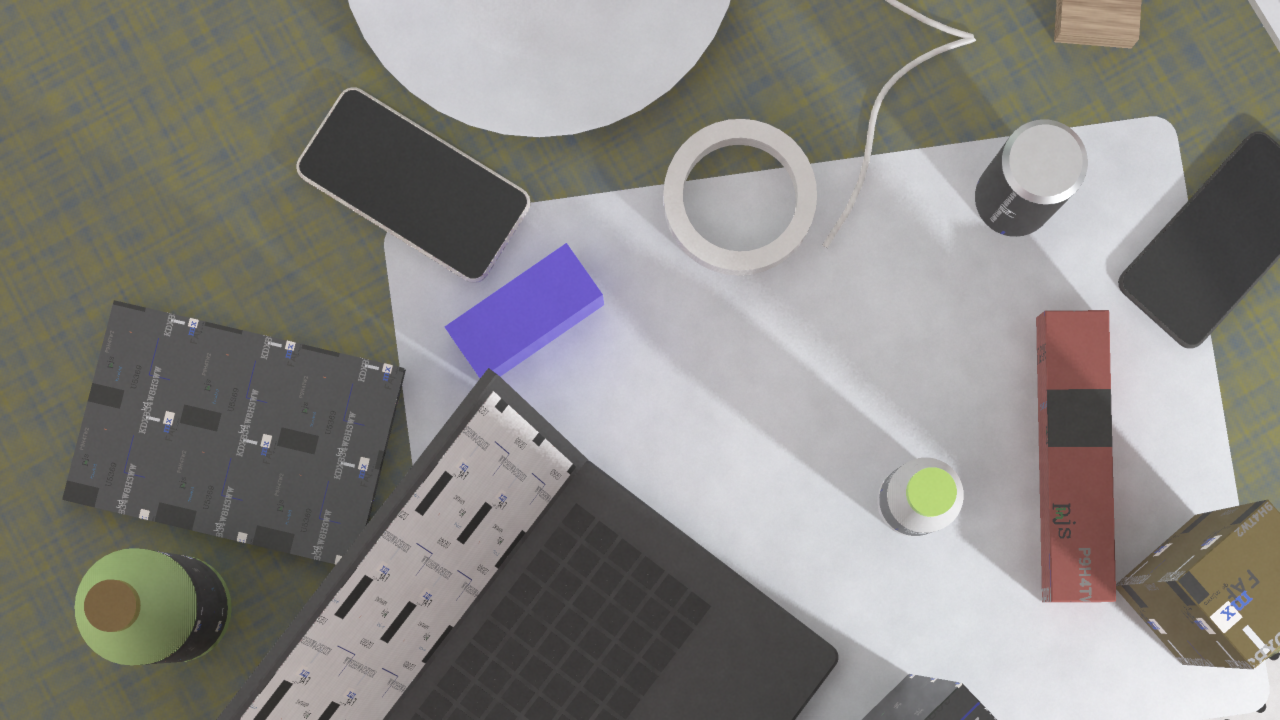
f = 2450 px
Question: How far is the can at (1031, 177) from me, looking through this camera?
[A] 1.50 m
[B] 2.95 m
[C] 5.80 m
[D] 11.40 m
Answer: A

Question: Estimate, in the real 3D scene, the distance from point (1271, 665) to the block at (526, 313).
[A] 0.30 m
[B] 0.59 m
[C] 1.20 m
Answer: C

Question: Give me the depth of point (29, 596).
[A] 0.49 m
[B] 1.61 m
[C] 0.89 m
[D] 2.91 m
Answer: B

Question: Please compute the straight-line distance between the can at (1031, 177) and the phone at (413, 185).
[A] 0.41 m
[B] 0.82 m
[C] 0.21 m
[D] 1.61 m
Answer: A

